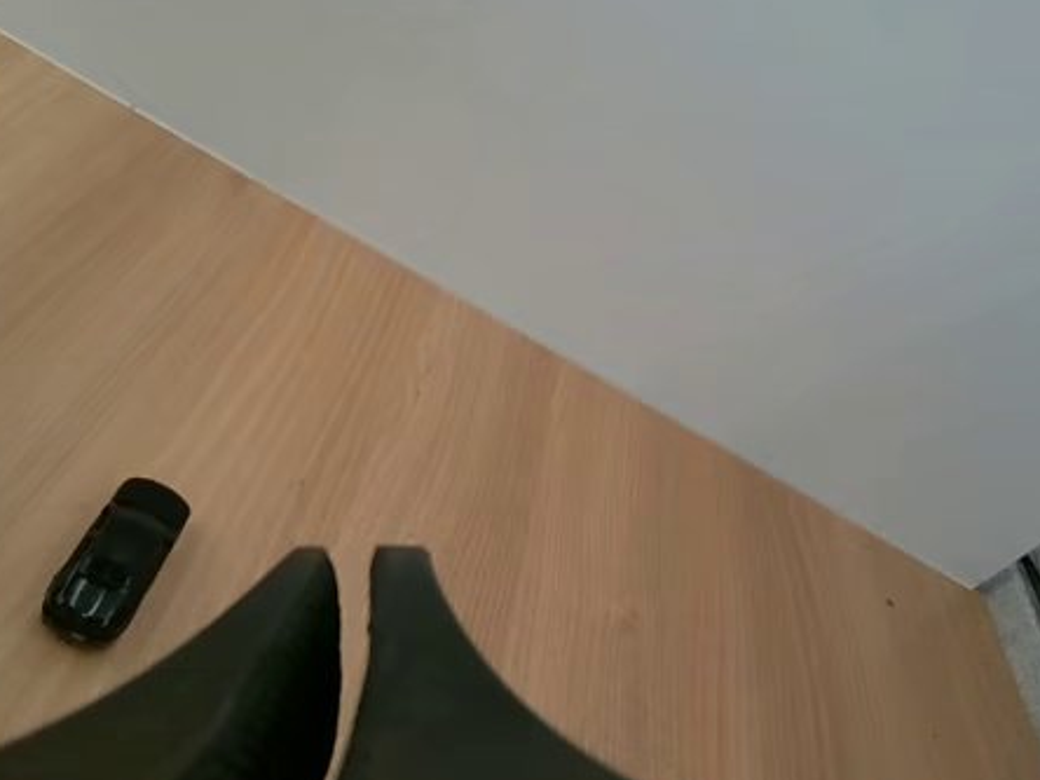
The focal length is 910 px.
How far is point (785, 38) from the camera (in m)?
0.416
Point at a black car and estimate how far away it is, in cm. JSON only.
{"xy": [92, 598], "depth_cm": 28.6}
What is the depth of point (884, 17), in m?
0.402
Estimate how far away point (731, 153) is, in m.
0.453
